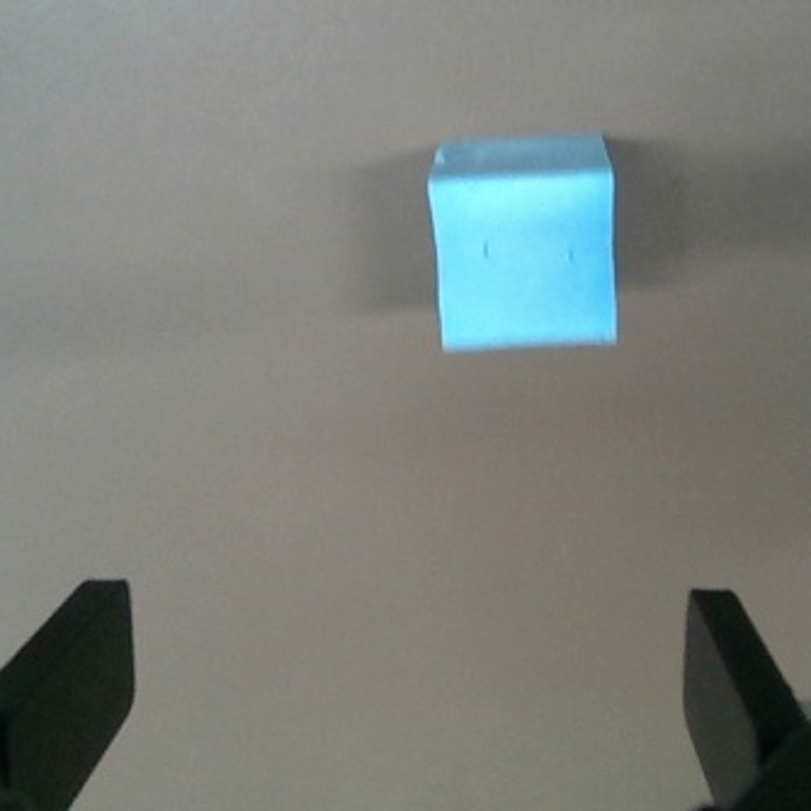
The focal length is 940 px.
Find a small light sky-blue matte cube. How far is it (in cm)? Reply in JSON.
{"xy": [523, 205], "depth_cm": 30.4}
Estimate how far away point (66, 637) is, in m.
0.129
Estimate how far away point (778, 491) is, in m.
0.407
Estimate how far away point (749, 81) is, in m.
0.344
